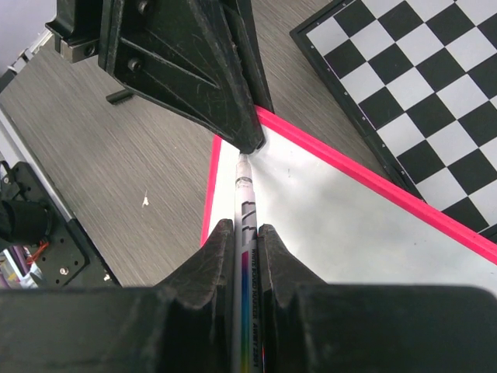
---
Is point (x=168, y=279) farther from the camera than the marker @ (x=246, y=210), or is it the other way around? the marker @ (x=246, y=210)
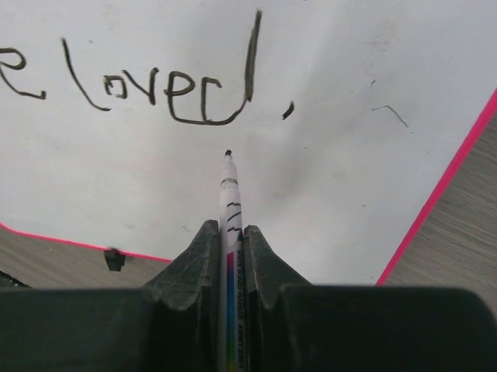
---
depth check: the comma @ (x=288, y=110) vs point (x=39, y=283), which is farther point (x=39, y=283)
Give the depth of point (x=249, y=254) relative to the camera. 10.5 cm
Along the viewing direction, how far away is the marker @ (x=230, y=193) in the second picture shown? 15.4 cm
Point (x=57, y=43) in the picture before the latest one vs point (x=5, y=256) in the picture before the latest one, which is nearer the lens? point (x=57, y=43) in the picture before the latest one
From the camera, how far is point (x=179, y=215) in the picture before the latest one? 44.0 cm
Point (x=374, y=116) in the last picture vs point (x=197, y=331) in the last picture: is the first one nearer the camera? nope
